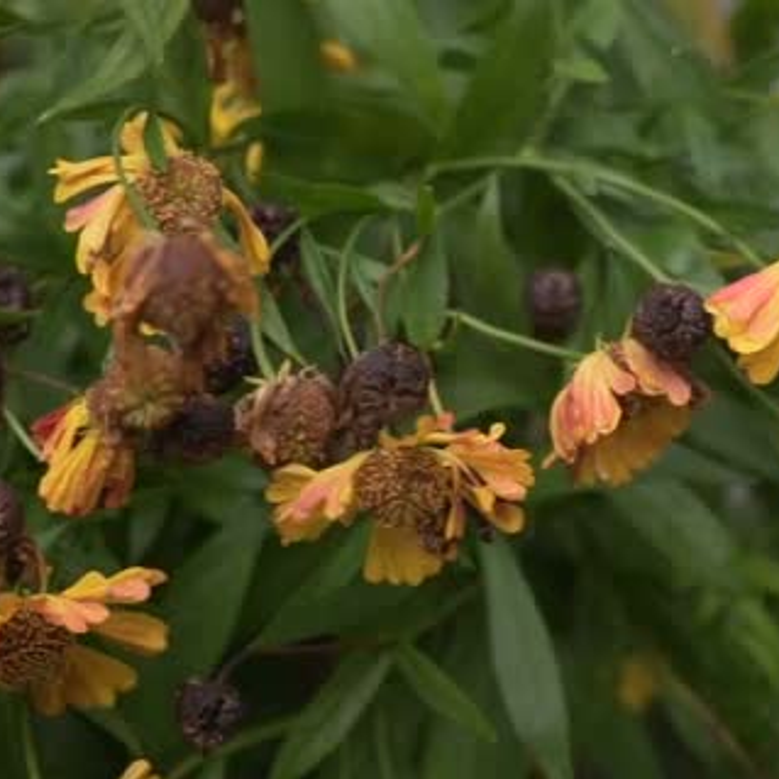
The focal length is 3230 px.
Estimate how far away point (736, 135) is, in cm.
61.1
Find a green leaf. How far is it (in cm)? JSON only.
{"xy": [323, 724], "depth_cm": 55.6}
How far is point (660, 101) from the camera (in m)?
0.604
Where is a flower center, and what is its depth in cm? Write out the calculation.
Location: (406, 489)
Edge pixels: (360, 467), (445, 509)
Span in pixels = √((445 − 360)² + (509 − 467)²) = 95 px
True span ≈ 1.5 cm
Distance = focal length × true span / span in pixels = 3230 × 1.5 / 95 = 51.0 cm
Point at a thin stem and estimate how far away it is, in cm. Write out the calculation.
Location: (511, 335)
Edge pixels: (448, 313), (579, 357)
Span in pixels = √((579 − 448)² + (357 − 313)²) = 138 px
True span ≈ 2.3 cm
Distance = focal length × true span / span in pixels = 3230 × 2.3 / 138 = 53.8 cm
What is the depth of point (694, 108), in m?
0.599
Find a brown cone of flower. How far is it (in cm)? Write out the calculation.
Location: (379, 391)
Edge pixels: (340, 440), (416, 350)
Span in pixels = √((416 − 340)² + (440 − 350)²) = 118 px
True span ≈ 1.8 cm
Distance = focal length × true span / span in pixels = 3230 × 1.8 / 118 = 49.3 cm
